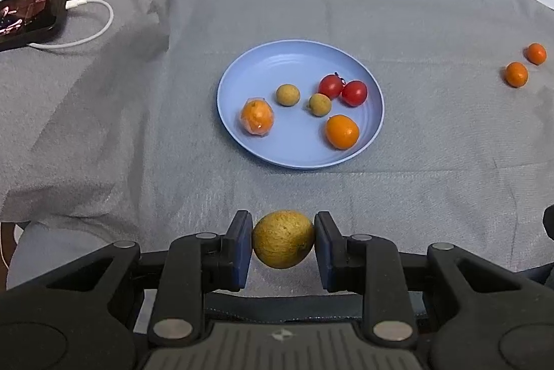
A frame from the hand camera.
1. Suppose the image is cut down the middle and the two halves trade places. Would the black smartphone then sit in the left-hand half?
no
2. Which vertical line of a 3x3 composition grid lies farther from the black smartphone: left or right?
right
3. Moving your eyes upward from the bottom of the picture, which do you hit first: the black smartphone or the plastic-wrapped orange at pixel <258, 114>?
the plastic-wrapped orange
4. Does a band rising from the image's bottom edge touch the plastic-wrapped orange at pixel <258, 114> before it touches the black smartphone?
yes
